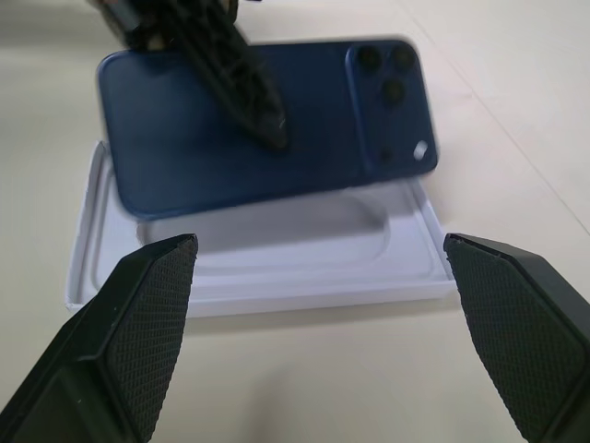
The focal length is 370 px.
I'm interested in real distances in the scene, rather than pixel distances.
Distance between the point at [257, 300] and the point at [263, 405] please
Answer: In the real scene, the point at [257, 300] and the point at [263, 405] are separated by 0.042m, point to point.
How far away from the viewer does the point at [182, 61] sit?
Answer: The scene depth at the point at [182, 61] is 0.158m.
Can you tell me whether the point at [263, 405] or the point at [99, 218] is closer to the camera?
Answer: Between the point at [263, 405] and the point at [99, 218], the one more in the foreground is the point at [263, 405].
Depth to the point at [257, 300], please.
Answer: The distance between the lens and the point at [257, 300] is 0.157m.
